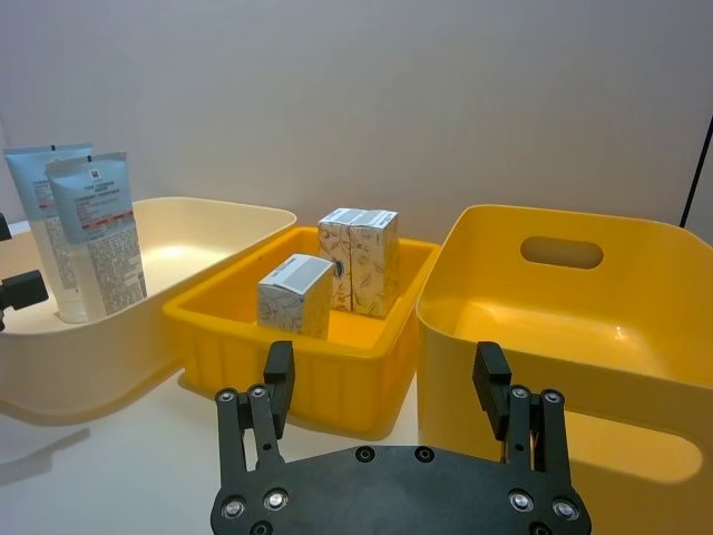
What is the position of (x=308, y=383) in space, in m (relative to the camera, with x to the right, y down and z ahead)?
(-0.035, 0.081, 0.306)

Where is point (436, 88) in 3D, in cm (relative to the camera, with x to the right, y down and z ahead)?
(8.1, -18.7, 45.5)

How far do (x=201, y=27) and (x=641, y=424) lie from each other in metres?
0.589

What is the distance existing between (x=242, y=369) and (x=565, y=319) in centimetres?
34.1

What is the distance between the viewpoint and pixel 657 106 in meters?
0.390

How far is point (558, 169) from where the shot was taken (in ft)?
1.441

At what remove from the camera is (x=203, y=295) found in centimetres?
36.5

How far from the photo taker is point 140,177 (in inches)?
25.70

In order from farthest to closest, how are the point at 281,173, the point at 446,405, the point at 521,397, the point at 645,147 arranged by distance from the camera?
the point at 281,173
the point at 645,147
the point at 446,405
the point at 521,397

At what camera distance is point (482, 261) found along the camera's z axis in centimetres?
48.4

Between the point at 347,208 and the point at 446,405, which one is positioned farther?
the point at 347,208

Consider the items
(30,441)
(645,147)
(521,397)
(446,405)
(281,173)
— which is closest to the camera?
(521,397)

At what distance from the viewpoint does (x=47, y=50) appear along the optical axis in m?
0.634

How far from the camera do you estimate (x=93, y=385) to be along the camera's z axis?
1.019 feet

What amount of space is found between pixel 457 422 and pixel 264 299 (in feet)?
0.490

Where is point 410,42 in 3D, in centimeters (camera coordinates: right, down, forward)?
(5.4, -23.2, 44.9)

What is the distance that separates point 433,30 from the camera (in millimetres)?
437

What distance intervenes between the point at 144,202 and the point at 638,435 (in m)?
0.622

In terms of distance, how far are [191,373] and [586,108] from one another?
1.403ft

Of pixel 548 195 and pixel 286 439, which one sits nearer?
pixel 286 439

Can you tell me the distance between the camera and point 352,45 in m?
0.471

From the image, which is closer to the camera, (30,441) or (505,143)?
(30,441)

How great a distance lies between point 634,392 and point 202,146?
56.6 cm
